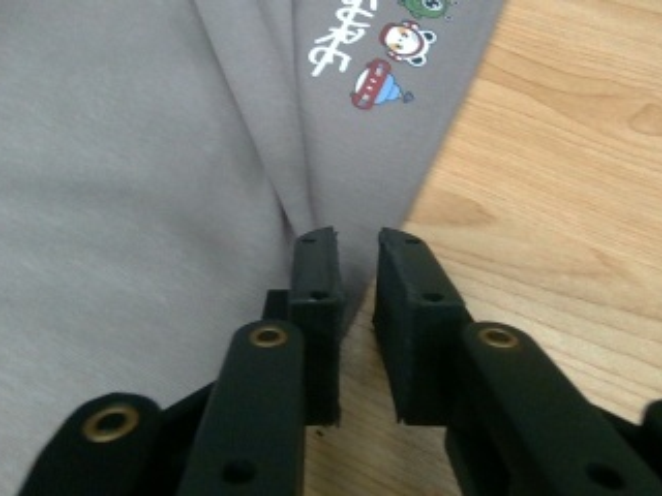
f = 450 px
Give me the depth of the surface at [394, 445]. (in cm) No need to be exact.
Roughly 10cm.
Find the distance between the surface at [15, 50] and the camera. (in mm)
147mm from the camera.
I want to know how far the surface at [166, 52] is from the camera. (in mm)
150mm, roughly.
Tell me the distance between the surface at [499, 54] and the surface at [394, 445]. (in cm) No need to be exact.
Somewhere around 13cm.
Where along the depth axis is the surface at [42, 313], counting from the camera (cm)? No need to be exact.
It's about 11cm away.
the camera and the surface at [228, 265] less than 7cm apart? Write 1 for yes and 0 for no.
0
